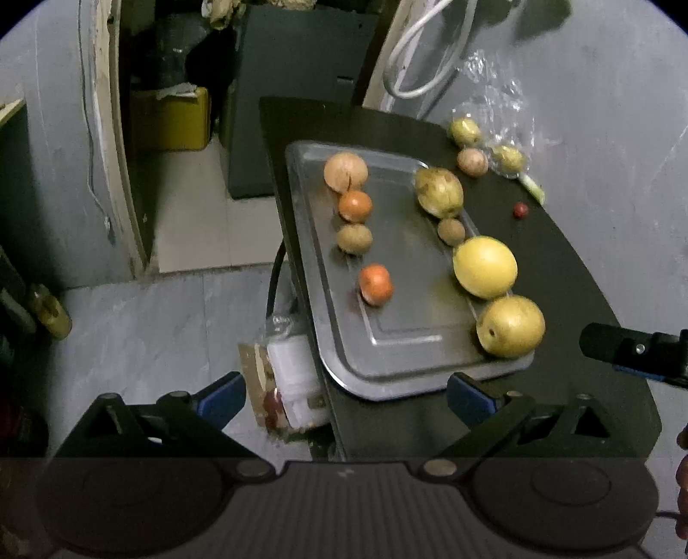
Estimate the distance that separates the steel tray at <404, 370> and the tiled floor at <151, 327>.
Approximately 100.0cm.
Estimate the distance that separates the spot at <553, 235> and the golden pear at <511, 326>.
Approximately 34.4cm.
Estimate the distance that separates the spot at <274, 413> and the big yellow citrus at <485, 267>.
Approximately 54.0cm.
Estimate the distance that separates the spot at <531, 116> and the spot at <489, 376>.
Approximately 51.2cm.
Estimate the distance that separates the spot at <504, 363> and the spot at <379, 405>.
Approximately 11.7cm.
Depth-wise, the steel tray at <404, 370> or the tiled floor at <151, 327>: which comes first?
The steel tray.
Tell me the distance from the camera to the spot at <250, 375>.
Approximately 66.4cm.
